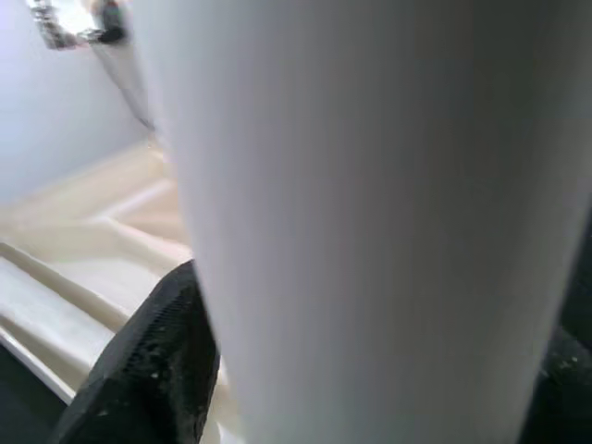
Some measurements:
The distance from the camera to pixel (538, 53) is 4 cm.
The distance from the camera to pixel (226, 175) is 6 cm.
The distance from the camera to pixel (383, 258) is 5 cm.
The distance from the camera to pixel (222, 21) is 5 cm.
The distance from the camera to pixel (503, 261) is 6 cm.
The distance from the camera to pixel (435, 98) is 4 cm.
